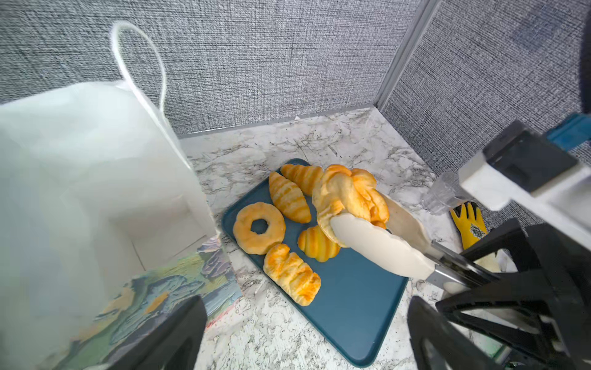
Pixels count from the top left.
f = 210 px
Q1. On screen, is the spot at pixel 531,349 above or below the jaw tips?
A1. Below.

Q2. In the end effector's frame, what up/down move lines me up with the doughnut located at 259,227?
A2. 17.5 cm down.

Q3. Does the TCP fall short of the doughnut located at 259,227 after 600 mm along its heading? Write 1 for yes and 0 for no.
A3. 0

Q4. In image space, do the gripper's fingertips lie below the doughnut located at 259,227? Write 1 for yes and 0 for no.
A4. 1.

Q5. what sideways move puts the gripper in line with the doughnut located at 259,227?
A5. 9.1 cm left.

